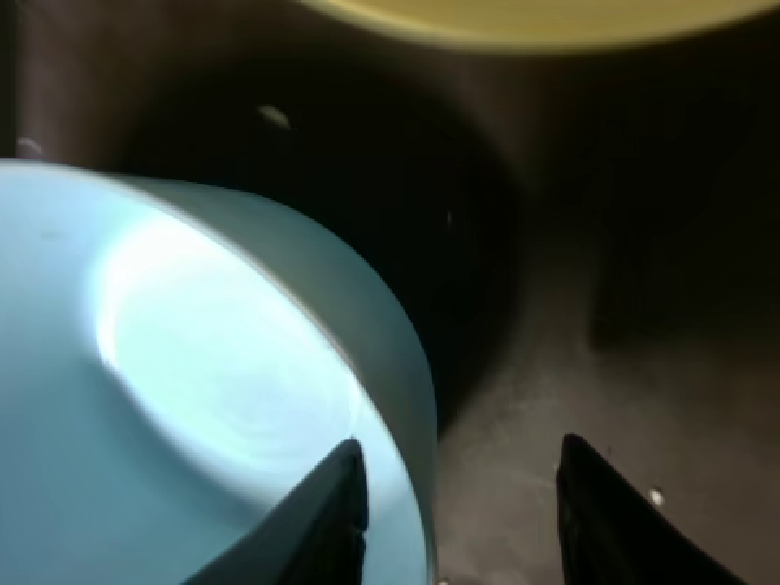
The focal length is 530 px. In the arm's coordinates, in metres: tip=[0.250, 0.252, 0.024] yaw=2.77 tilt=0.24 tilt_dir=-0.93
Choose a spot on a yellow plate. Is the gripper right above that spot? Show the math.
Yellow plate: pixel (657, 25)
Going straight down, the gripper lands at: (478, 399)
Error right in the image ≈ 0.031 m
Error up in the image ≈ 0.078 m
Image right, in the arm's axes = (cos(yaw), sin(yaw)) = (cos(2.77), sin(2.77)) = (-0.932, 0.363)
Image up, in the arm's axes = (-sin(yaw), cos(yaw)) = (-0.363, -0.932)
Move = error right × image right + error up × image up = 0.031 × (-0.932, 0.363) + 0.078 × (-0.363, -0.932) = (-0.057, -0.061) m
Target = tip + move = (0.250, 0.252) + (-0.057, -0.061) = (0.193, 0.191) m
Length of the move = √((-0.057)² + (-0.061)²) = 0.083 m
Lined up (within 0.02 m)? 0.083 ≥ 0.02, so no
